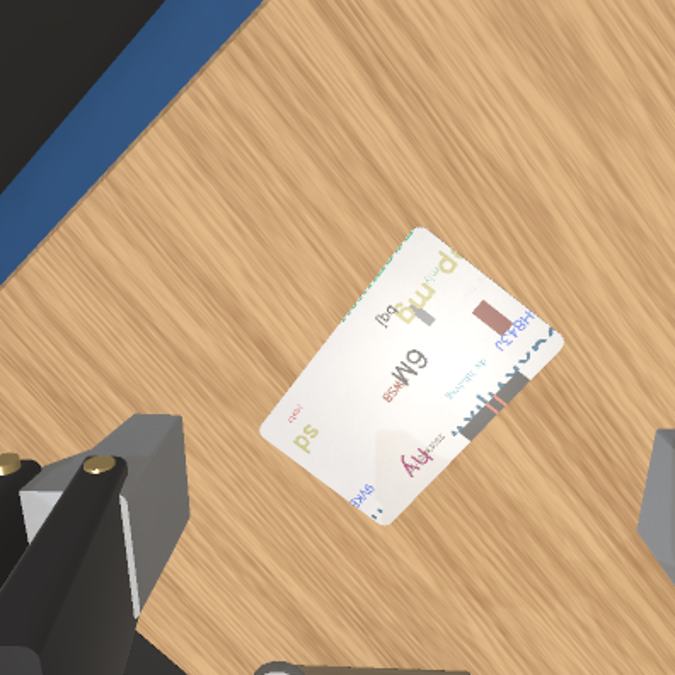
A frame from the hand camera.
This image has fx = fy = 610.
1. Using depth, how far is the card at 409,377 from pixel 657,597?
10.7 cm.
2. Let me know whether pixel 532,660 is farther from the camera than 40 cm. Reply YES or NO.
NO.
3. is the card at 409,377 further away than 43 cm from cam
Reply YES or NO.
NO.
